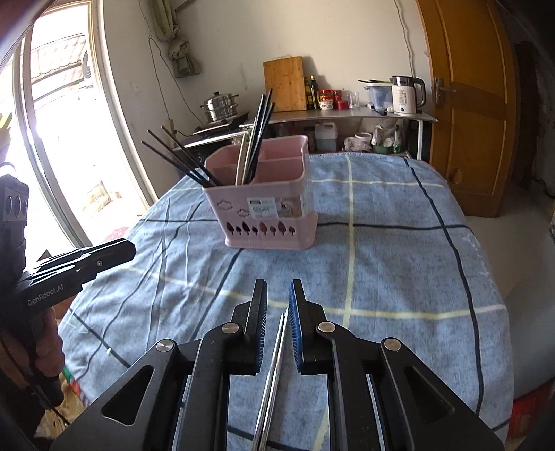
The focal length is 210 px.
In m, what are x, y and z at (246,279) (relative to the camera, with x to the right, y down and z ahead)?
(-0.040, 0.062, 0.283)

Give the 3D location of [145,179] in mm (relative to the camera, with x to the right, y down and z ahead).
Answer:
(-956, -394, 1319)

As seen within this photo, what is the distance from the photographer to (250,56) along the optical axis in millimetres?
1237

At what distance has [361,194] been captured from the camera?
0.384 m

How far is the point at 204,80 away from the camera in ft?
4.684

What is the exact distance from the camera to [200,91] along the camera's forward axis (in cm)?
150.1

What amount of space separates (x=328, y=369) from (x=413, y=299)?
7.64 inches

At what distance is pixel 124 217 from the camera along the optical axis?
2340mm

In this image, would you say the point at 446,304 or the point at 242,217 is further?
the point at 242,217

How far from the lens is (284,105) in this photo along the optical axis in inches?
54.87

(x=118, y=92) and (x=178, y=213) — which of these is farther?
(x=118, y=92)

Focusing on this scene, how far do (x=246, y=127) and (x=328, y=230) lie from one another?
1.131 metres

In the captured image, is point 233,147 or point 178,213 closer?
point 233,147

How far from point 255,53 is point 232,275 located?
172.4 cm

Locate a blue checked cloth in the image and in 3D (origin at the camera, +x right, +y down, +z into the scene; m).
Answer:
[398,250], at (0.169, 0.024, 0.260)

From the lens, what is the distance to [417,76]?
96.9 cm

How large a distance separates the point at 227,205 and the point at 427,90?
1624mm

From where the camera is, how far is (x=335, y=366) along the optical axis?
0.057 m

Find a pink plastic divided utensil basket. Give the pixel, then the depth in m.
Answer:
(267, 211), 0.284 m
